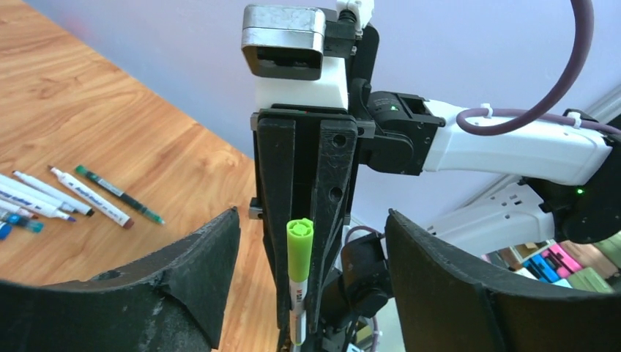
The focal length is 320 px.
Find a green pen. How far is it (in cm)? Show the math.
Pixel: (83, 171)
Endpoints: (76, 167), (164, 222)
Apparent size = √((164 - 76)² + (222 - 167)²) = 104 px
Real size ≈ 12.0 cm
Depth = focal length · real size / apparent size = 320 · 12.0 / 104 = 36.9 cm
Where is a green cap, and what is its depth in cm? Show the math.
Pixel: (298, 226)
Endpoints: (288, 250), (311, 250)
Apparent size = 311 - 288 = 23 px
Real size ≈ 1.1 cm
Depth = focal length · real size / apparent size = 320 · 1.1 / 23 = 15.3 cm
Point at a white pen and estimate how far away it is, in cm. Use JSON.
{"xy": [28, 180], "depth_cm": 32.7}
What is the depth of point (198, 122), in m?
0.670
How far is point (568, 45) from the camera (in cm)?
54.7
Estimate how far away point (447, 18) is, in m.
0.546
